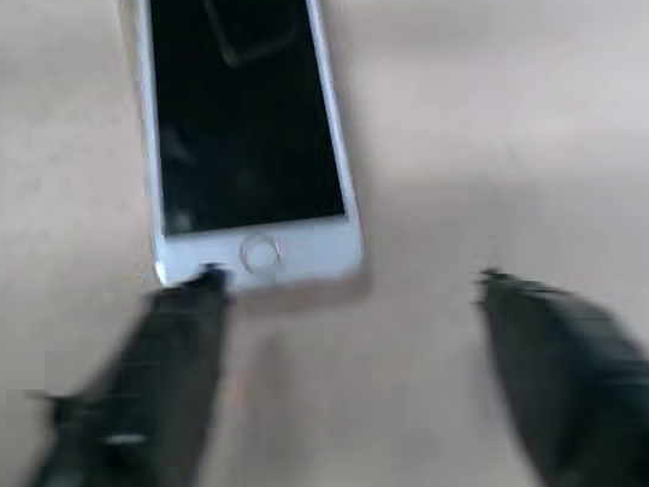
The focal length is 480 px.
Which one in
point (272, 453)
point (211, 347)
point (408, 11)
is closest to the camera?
point (211, 347)

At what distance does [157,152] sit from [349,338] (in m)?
0.08

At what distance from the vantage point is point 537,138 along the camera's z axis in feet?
0.53

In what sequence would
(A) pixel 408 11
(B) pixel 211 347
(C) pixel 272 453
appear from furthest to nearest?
(A) pixel 408 11
(C) pixel 272 453
(B) pixel 211 347

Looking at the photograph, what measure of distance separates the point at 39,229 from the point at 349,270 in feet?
0.30

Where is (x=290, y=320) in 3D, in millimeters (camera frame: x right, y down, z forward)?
(-10, 22, 135)

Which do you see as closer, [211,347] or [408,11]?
[211,347]

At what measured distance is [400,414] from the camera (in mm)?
129

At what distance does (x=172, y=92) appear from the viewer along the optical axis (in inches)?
5.44

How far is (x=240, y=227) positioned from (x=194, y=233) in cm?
1.2

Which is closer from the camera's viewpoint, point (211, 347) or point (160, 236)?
point (211, 347)

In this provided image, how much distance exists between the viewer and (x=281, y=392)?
0.13 m

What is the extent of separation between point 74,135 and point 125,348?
0.328 feet

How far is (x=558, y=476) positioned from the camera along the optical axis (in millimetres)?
71

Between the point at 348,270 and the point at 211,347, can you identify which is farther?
the point at 348,270

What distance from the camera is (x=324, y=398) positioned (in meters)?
0.13

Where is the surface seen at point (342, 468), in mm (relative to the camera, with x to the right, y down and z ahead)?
(5, 60, 124)

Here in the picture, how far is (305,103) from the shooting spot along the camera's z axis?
14.4 cm

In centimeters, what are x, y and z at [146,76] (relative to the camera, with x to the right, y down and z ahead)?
(-5.3, -4.9, 13.9)

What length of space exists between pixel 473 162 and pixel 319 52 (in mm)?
60

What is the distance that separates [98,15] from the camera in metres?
0.15

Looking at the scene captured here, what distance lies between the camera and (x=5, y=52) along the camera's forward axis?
145 millimetres

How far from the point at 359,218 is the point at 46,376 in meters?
0.10
